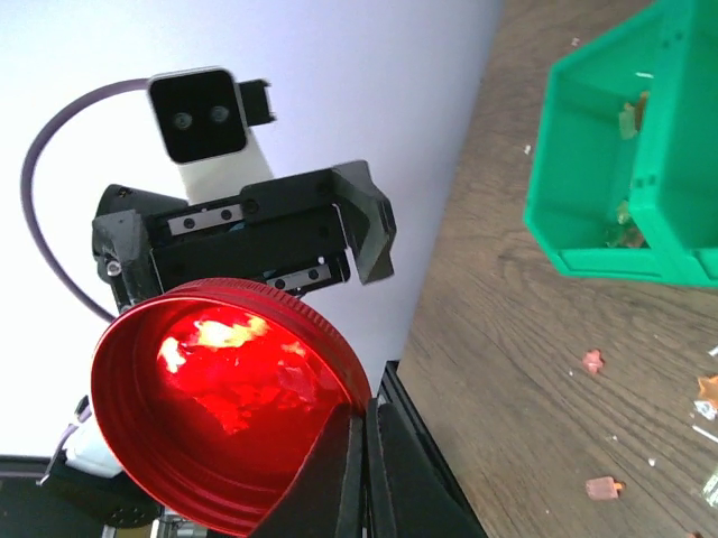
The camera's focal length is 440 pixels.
What's the range from the camera to point (137, 161)? Answer in a sentence. The camera is 67.2 cm from point (137, 161).
Point (592, 478) — depth? Tell me briefly. Maybe 36.0 cm.
Between point (660, 239) and point (274, 209), what's closest to the camera? Tell me briefly. Closer: point (274, 209)
Estimate the distance between the camera and point (700, 418). Answer in a sentence. Point (700, 418) sits about 28.9 cm away.
